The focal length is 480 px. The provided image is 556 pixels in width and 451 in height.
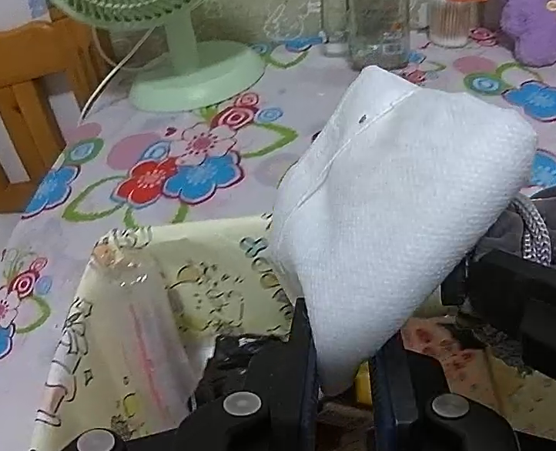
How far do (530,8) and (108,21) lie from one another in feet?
1.609

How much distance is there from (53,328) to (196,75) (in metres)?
0.340

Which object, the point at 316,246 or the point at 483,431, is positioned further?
the point at 316,246

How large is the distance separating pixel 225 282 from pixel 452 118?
159 mm

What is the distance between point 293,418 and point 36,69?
73.1 centimetres

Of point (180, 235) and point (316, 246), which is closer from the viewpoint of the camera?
point (316, 246)

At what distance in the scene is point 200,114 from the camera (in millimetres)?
514

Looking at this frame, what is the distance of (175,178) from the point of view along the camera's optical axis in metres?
0.425

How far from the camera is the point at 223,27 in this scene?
0.642 meters

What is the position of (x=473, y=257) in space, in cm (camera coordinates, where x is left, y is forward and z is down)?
(-4.4, 10.1, 0.8)

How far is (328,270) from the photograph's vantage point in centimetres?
10.5

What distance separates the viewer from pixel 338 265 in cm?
10.3

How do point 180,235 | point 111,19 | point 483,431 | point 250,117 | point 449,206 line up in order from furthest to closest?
point 250,117 → point 111,19 → point 180,235 → point 449,206 → point 483,431

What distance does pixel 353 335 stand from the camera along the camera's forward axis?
9.7 cm

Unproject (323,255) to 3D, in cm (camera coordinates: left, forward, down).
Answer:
(-1.0, 10.9, 0.7)

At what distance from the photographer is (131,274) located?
0.719ft

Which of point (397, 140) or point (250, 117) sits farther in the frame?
point (250, 117)

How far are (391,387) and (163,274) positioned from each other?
167 mm

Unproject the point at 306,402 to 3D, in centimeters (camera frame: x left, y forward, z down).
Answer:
(-0.5, 8.3, 3.3)

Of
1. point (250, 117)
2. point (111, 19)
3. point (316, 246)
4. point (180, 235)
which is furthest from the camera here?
point (250, 117)

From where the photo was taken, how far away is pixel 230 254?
22.0 cm

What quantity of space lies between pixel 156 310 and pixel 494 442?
17.9 cm

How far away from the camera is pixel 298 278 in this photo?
12.1 centimetres
